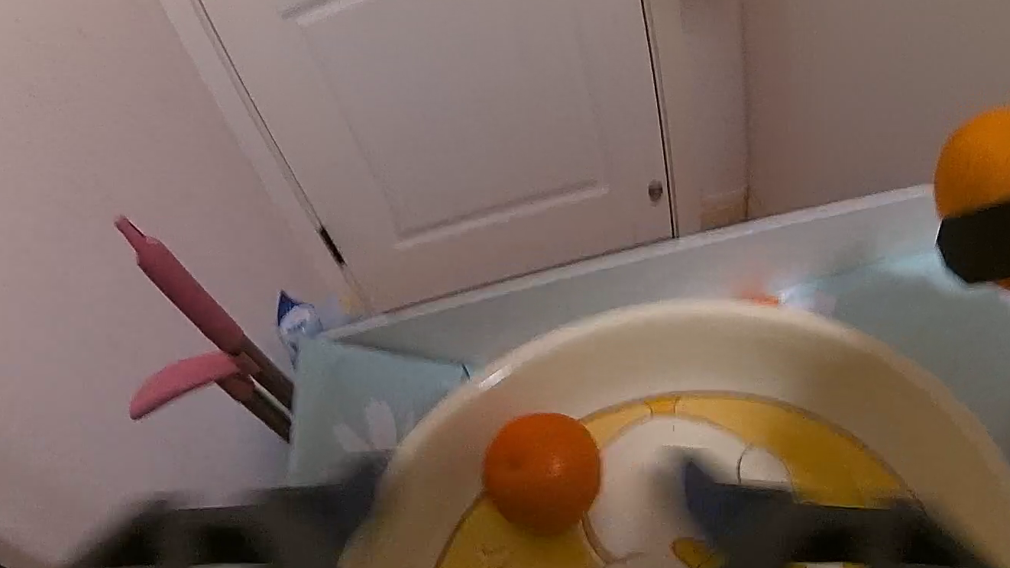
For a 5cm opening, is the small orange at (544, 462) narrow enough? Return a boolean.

True

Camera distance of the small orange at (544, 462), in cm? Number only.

16.3

